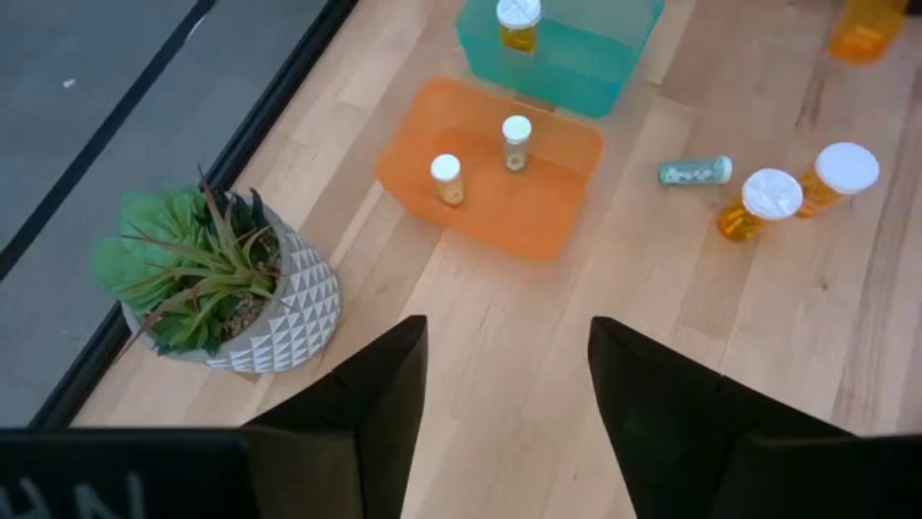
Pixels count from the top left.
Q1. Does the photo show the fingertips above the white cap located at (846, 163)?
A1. No

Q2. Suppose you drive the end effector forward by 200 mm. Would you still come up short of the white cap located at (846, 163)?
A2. Yes

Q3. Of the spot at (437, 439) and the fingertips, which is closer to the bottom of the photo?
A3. The spot at (437, 439)

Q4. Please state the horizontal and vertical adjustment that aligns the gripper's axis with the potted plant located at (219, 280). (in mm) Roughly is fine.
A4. 173 left; 60 down

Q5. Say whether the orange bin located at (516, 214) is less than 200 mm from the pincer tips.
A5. No

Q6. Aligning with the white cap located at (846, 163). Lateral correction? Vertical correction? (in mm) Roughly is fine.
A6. 314 right; 1 up

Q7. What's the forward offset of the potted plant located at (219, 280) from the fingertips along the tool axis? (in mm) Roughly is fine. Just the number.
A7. 187

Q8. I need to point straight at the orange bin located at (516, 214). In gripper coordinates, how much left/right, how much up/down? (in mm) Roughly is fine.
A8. 41 right; 59 down

